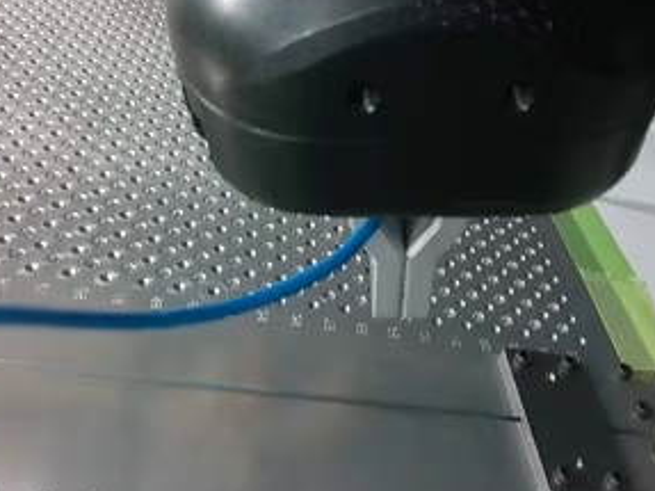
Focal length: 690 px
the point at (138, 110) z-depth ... 55 centimetres.
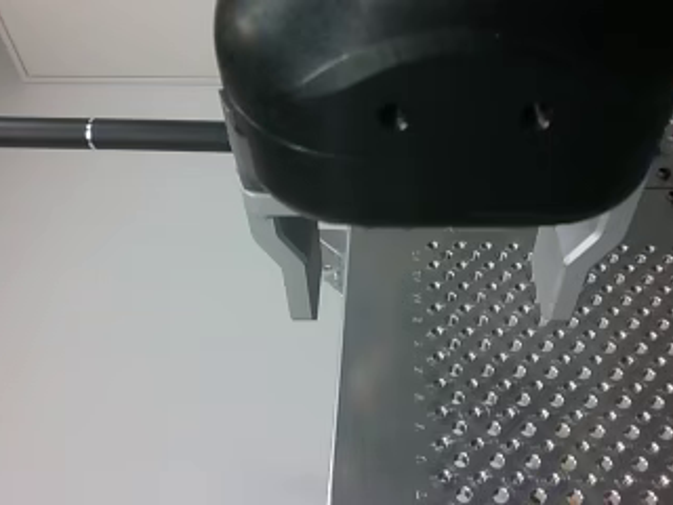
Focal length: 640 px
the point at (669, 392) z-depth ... 38 centimetres.
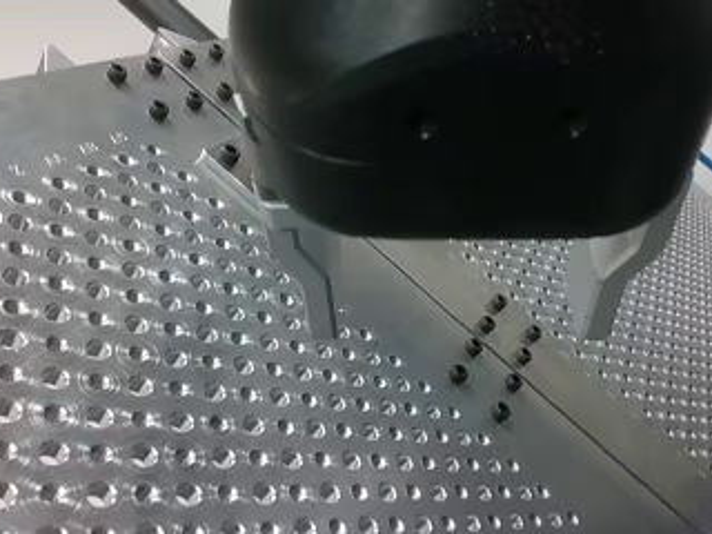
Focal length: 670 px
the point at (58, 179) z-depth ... 30 centimetres.
